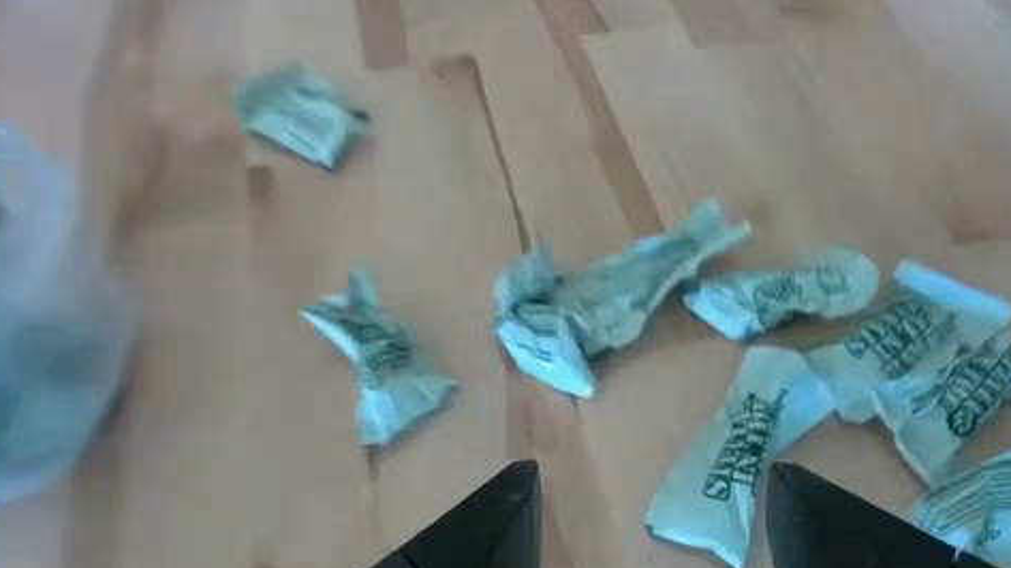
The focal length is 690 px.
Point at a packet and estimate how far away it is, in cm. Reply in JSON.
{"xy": [781, 400], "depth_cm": 17.8}
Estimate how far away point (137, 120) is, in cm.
25.2
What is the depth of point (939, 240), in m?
0.222
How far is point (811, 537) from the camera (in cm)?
8.8
